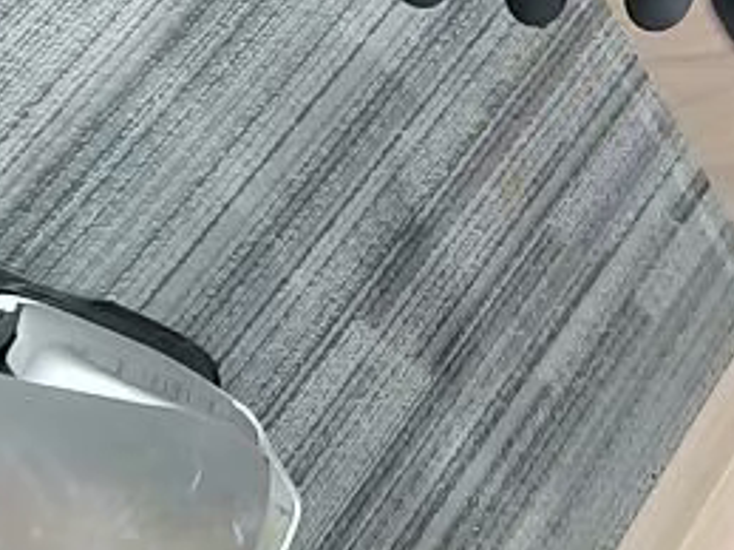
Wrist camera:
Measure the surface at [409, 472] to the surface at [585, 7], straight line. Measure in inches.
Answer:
14.4 inches
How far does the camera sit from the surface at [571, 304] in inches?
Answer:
25.9 inches
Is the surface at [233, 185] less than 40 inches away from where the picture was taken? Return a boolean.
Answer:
True
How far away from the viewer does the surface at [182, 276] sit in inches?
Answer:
23.2 inches
